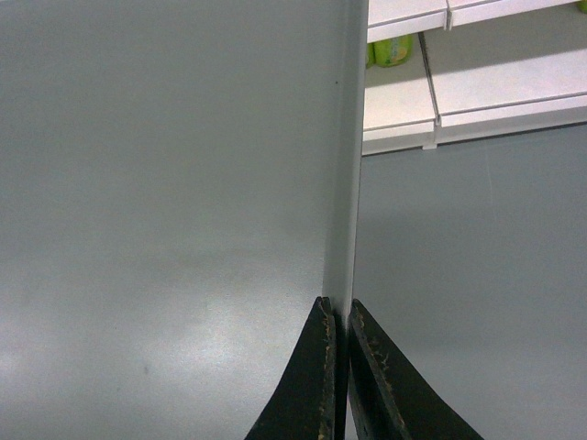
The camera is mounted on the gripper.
far object the spot at (421,118) vs the spot at (323,84) = the spot at (421,118)
distance from camera to the spot at (361,339) = 8.0 centimetres
lens-to-spot at (282,395) distance = 6.6 centimetres
closer to camera (the spot at (7,418) vs the spot at (21,189)) = the spot at (7,418)
Distance (the spot at (282,395), the spot at (182,315)) = 5.7 centimetres
camera-to-spot at (182,315) distance = 11.2 centimetres
